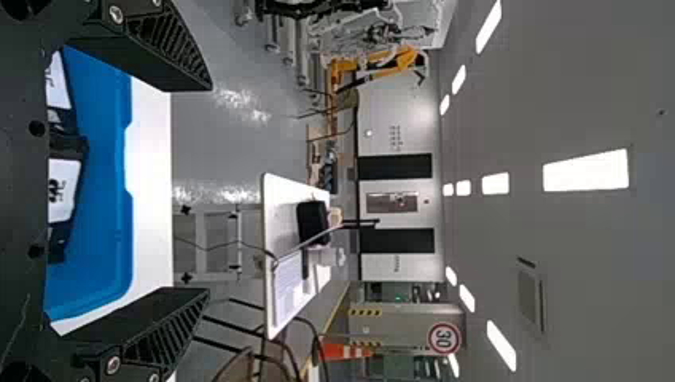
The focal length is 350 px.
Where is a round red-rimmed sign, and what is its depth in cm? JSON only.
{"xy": [443, 339], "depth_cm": 465.8}
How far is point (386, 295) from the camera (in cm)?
928.9
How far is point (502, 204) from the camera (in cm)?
492.5
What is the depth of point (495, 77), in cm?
503.3
